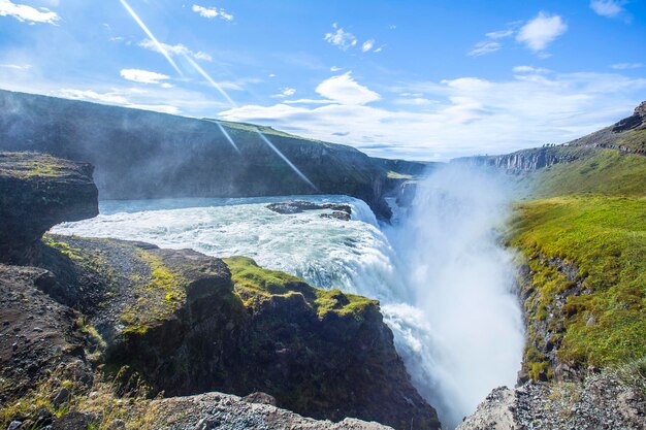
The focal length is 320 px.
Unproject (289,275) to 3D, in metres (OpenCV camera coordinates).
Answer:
(-3.23, 5.86, 31.00)

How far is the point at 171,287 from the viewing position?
18172mm

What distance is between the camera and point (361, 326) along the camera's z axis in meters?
26.2

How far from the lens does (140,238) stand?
4762 cm

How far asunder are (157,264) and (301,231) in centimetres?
3739

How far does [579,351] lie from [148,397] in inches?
1041

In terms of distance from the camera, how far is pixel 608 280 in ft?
89.7

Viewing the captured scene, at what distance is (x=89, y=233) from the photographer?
158 feet

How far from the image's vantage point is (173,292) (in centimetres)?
1775

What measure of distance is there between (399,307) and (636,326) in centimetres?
2277

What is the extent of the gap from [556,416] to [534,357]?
69.2 feet

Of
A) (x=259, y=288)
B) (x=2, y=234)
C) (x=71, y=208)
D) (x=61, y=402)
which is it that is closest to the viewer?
(x=61, y=402)

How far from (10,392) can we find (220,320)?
13.4 m

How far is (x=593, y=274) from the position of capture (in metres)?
29.1

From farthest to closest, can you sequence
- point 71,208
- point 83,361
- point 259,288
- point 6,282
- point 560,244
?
1. point 560,244
2. point 259,288
3. point 71,208
4. point 6,282
5. point 83,361

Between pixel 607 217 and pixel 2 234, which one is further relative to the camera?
pixel 607 217

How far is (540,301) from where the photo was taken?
109 ft

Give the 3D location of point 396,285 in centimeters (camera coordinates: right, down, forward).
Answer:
(1035, 984, 4516)

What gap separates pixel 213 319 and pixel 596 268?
33435 mm

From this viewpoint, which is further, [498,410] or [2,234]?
[2,234]

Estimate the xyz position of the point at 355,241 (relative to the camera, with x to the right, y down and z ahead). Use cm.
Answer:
(530, 437, 5247)

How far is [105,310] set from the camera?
15367 mm
